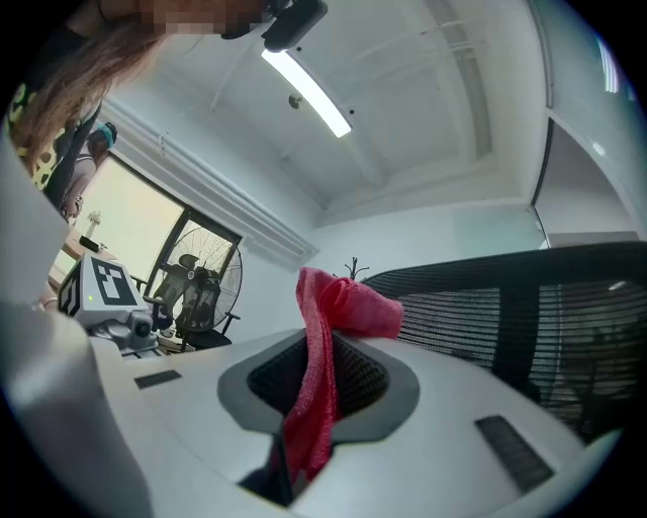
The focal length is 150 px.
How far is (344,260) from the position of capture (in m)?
2.058

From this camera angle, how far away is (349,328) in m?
0.101

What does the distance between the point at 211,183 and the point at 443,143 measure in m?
3.091

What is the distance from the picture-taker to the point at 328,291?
0.110m

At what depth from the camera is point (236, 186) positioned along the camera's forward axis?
1579mm

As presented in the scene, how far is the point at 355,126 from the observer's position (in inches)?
66.92

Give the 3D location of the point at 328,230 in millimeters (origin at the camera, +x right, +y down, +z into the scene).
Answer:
(70, -451, 2615)

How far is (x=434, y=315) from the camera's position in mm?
113

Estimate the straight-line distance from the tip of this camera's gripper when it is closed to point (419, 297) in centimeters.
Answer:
10.4

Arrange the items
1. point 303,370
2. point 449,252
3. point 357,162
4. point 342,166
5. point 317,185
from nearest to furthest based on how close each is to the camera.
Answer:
point 303,370 → point 449,252 → point 357,162 → point 342,166 → point 317,185

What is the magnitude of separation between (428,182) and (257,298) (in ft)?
10.212

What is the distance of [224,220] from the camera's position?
2.039 meters

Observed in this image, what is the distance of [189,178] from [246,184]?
0.819 meters

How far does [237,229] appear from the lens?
216.1cm

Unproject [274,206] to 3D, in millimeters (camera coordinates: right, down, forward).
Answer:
(-820, -817, 2401)

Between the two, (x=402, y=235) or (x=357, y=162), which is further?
(x=357, y=162)

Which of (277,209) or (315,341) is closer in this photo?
(315,341)

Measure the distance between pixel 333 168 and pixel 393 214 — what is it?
4.482ft

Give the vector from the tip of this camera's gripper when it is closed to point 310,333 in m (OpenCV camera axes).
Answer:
(-0.002, -0.001, -0.010)

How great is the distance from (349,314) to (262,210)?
2.047m

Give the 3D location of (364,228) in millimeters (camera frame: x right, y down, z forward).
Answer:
(571, -396, 2096)

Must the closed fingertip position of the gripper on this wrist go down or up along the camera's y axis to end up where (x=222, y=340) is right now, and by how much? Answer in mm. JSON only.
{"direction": "down", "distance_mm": 879}

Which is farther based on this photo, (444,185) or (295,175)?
(295,175)

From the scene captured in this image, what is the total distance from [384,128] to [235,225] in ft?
8.462

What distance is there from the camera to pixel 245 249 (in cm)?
223.7

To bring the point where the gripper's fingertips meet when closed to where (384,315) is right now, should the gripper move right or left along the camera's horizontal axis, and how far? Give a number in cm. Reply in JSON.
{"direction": "right", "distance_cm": 5.2}

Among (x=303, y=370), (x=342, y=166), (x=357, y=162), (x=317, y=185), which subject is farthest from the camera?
(x=317, y=185)
